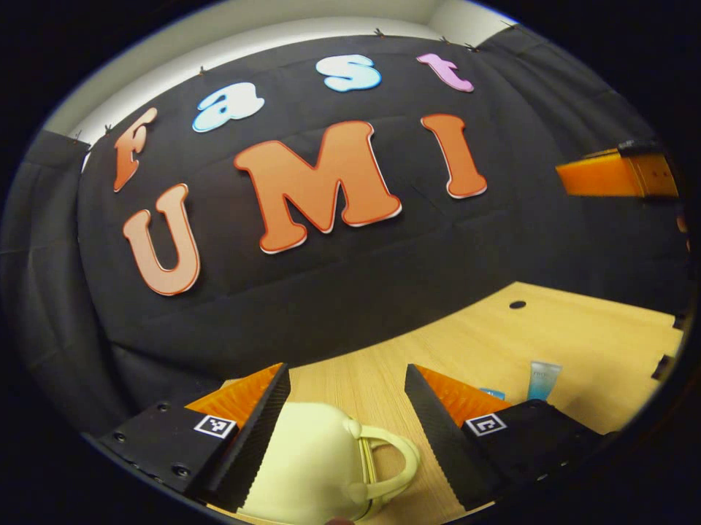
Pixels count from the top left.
The range from the camera to point x=483, y=191 is 656 mm.
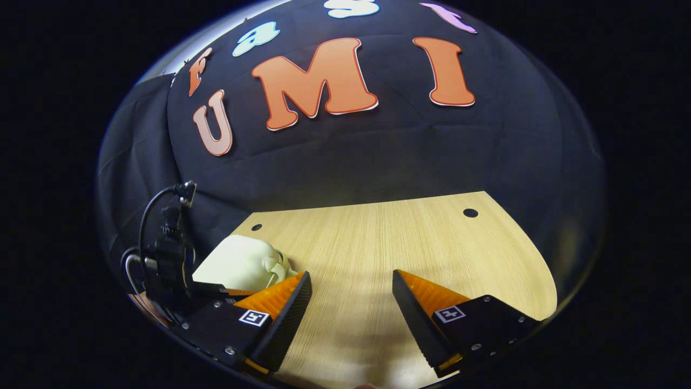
The range from the camera to point x=332, y=286 is 366 mm.
